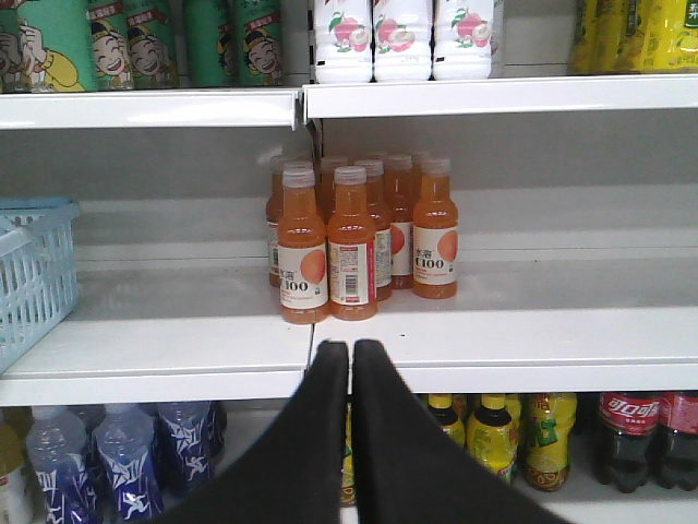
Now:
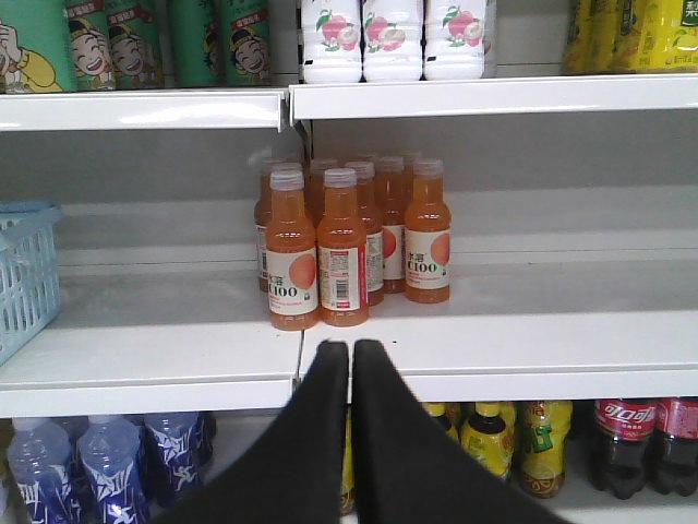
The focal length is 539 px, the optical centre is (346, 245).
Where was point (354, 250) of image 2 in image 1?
[364, 246]
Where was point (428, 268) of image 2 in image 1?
[435, 264]
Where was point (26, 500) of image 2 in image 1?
[44, 487]
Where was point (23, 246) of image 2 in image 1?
[43, 240]
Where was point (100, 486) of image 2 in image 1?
[116, 474]
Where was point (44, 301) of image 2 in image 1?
[62, 295]
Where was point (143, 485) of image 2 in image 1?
[157, 474]
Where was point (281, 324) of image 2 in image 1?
[292, 318]
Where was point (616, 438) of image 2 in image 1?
[620, 432]
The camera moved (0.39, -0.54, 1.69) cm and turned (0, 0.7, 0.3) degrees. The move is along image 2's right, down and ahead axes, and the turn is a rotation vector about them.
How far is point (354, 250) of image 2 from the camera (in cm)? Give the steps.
Same point in image 1: (364, 246)
Lens distortion: small
Corrected for the turn = (364, 246) rotated by (0, -0.7, -0.3) degrees = (357, 246)
Disparity in y = 246 - 250 = -4 px, too small to triangulate
Estimated depth ≈ 65.7 cm
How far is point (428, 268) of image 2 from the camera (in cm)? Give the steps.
Same point in image 1: (435, 264)
Lens distortion: small
Corrected for the turn = (435, 264) rotated by (0, -0.7, -0.3) degrees = (428, 264)
Disparity in y = 264 - 268 = -4 px, too small to triangulate
Estimated depth ≈ 73.1 cm
